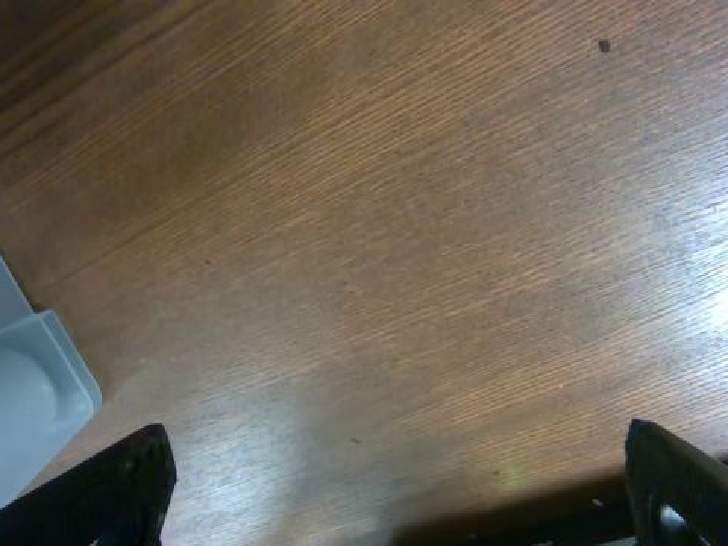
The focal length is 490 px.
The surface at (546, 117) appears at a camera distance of 20.8 centimeters.
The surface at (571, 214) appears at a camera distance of 21.9 centimeters.
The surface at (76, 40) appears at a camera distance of 24.1 centimeters.
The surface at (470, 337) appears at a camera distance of 25.0 centimeters.
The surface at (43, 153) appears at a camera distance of 26.5 centimeters.
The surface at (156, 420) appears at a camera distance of 31.3 centimeters.
